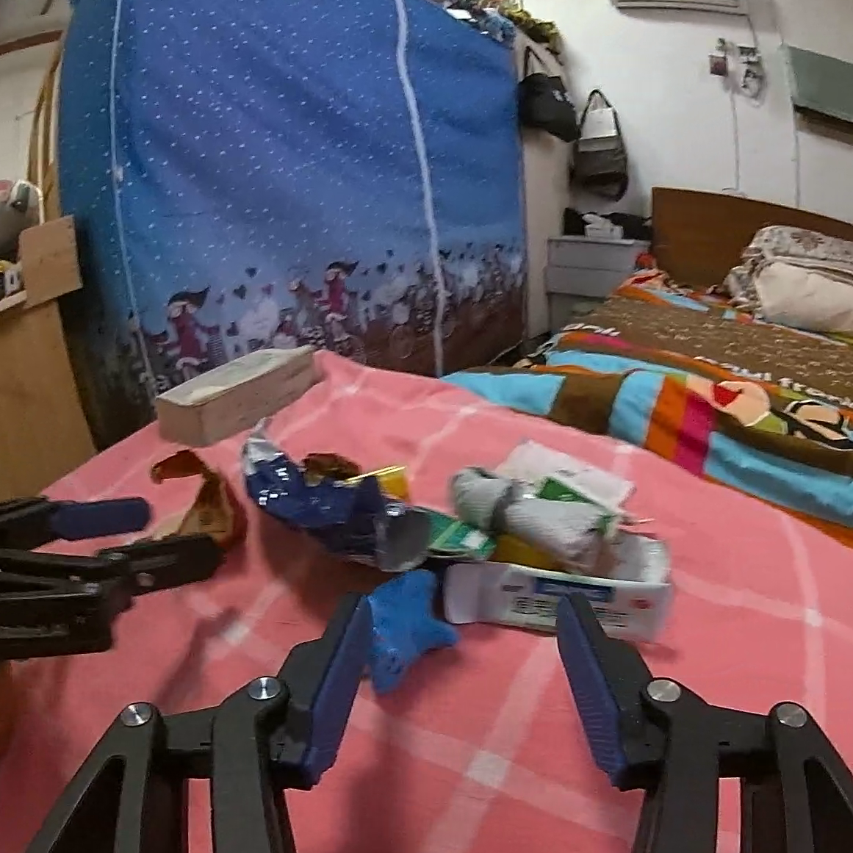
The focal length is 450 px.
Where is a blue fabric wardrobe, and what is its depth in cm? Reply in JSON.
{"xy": [288, 179], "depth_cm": 68.5}
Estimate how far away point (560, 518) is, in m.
0.152
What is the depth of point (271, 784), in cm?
5.4
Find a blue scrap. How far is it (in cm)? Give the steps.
Position in the image: (405, 635)
Edge pixels: (386, 582), (416, 663)
Size in pixels = √((416 − 386)² + (663 − 582)²) = 86 px
Physical size ≈ 2.6 cm
Depth = focal length × physical size ÷ size in pixels = 450 × 2.6 ÷ 86 = 13.6 cm
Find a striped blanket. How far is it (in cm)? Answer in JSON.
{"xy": [758, 407], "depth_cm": 48.8}
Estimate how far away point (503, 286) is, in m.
1.482
